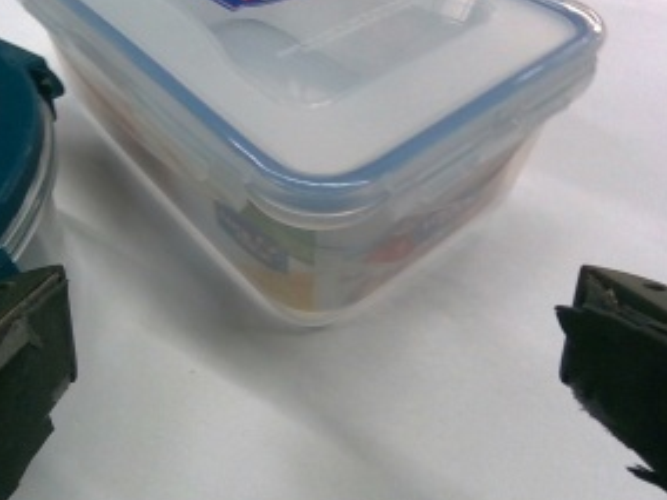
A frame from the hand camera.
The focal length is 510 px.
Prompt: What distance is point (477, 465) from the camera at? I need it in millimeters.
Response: Roughly 146 mm.

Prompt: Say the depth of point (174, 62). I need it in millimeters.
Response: Roughly 137 mm.

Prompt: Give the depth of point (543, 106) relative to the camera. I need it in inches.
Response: Roughly 5.8 in.

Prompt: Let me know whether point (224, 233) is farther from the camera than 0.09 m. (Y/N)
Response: Y.

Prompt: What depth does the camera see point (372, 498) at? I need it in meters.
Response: Roughly 0.138 m.

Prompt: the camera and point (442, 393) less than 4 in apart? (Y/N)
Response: N.

